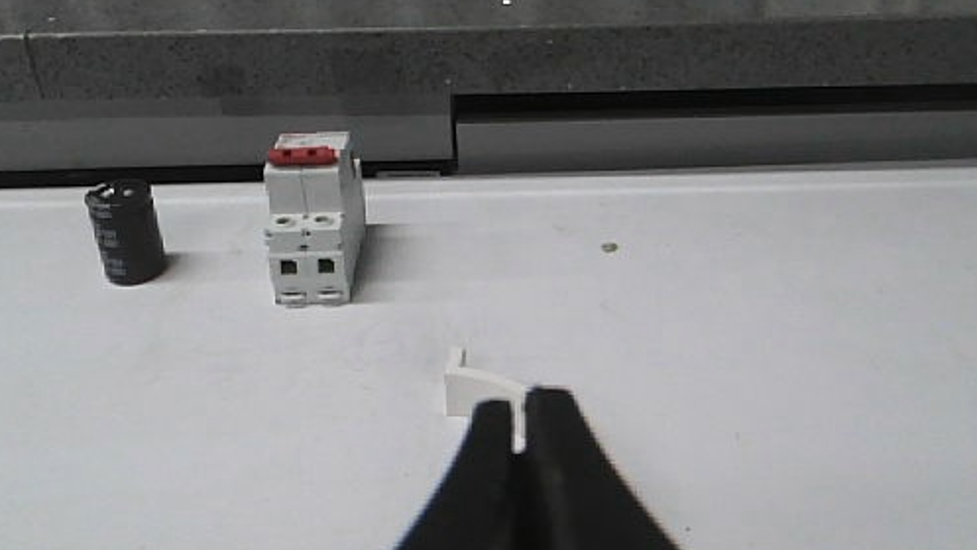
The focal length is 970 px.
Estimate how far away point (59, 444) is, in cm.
38.6
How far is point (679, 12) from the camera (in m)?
0.546
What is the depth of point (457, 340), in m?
0.441
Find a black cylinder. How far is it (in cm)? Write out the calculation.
Position in the image: (120, 207)
Edge pixels: (114, 180), (140, 283)
Apparent span = √((140 − 114)² + (283 − 180)²) = 106 px
Real span ≈ 5.3 cm
Depth = focal length × real span ÷ apparent span = 970 × 5.3 ÷ 106 = 48.5 cm
